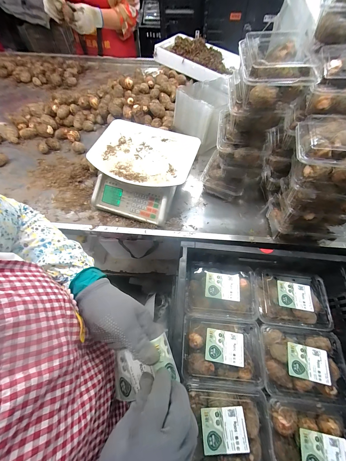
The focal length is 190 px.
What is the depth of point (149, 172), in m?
0.54
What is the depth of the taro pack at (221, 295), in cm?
46.3
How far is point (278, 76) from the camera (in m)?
0.36
